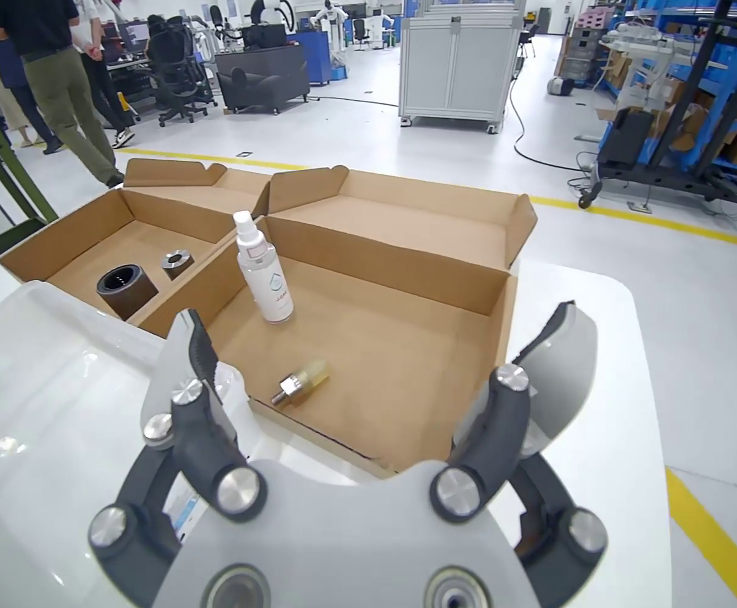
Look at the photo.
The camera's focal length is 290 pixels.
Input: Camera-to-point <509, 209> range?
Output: 47.1 cm
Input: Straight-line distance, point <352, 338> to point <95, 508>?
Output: 27.5 cm
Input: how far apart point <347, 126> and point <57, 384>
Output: 303.9 cm
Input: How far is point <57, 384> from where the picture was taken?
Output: 30.6 cm
